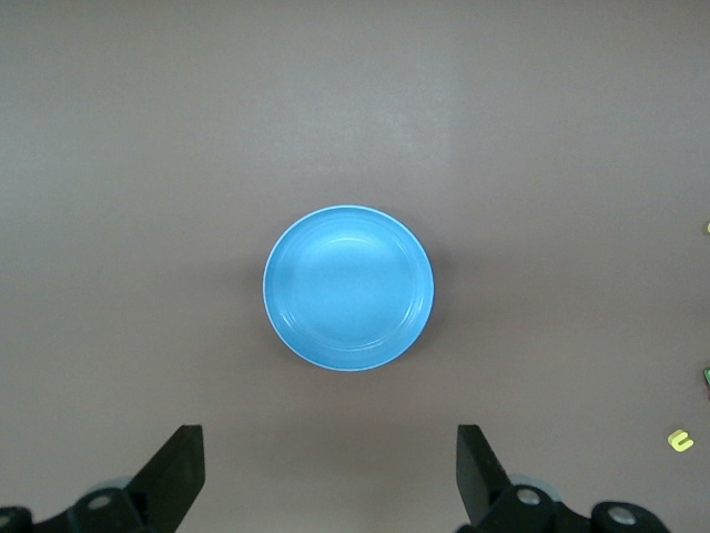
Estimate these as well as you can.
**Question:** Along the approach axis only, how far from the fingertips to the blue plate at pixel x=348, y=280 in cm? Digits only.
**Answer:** 35.9

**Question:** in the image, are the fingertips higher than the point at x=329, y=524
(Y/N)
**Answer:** Y

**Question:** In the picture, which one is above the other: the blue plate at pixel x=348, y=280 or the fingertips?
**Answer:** the blue plate at pixel x=348, y=280

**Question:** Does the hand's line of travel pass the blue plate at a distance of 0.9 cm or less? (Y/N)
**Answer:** N

